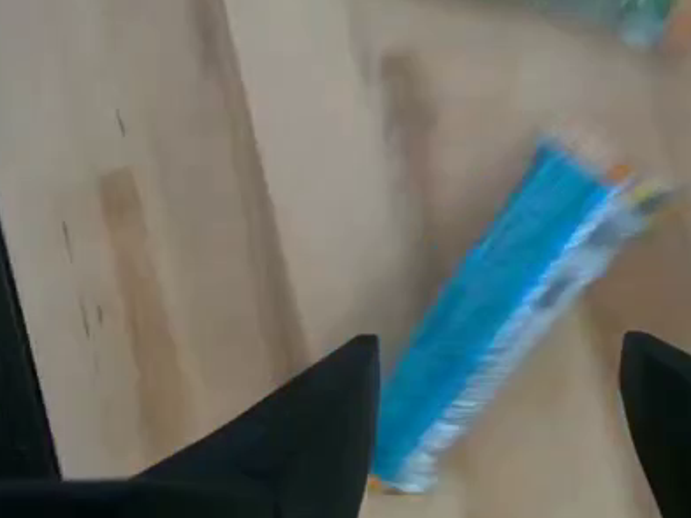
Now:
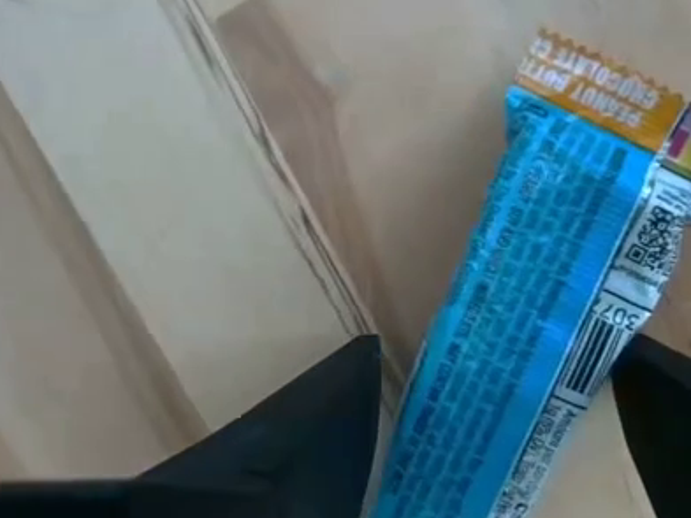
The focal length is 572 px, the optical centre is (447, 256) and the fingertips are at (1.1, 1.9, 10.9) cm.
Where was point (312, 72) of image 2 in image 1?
[429, 95]
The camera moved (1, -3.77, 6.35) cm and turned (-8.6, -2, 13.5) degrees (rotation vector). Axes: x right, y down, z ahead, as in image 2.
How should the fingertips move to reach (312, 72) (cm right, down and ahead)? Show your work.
In image 1: (429, 95)
Lens distortion: small
Corrected for the turn = (429, 95) rotated by (8.6, 2, -13.5) degrees = (399, 6)
Disparity in x = 399 - 312 = 87 px
Pixels from centre = 399 - 447 = -48 px
Depth = (focal length * move right - pixels from centre * move ahead) / disparity = (572 * 1 - (-48) * 6.35) / 87 = (572 - (-304.8)) / 87 = 876.8 / 87 = 10.1 cm
Right of the camera = (x - centre x) * depth / focal length = (312 - 447) * 10.1 / 572 = -2.4 cm
Down from the camera = (y - centre y) * depth / focal length = (72 - 256) * 10.1 / 572 = -3.2 cm
Offset = (right, down, depth) - fingertips = (-2.4, -3.2, 10.1) - (1.1, 1.9, 10.9) = (-3.5, -5.1, -0.8) cm
Would the fingertips close on that exact spot? no
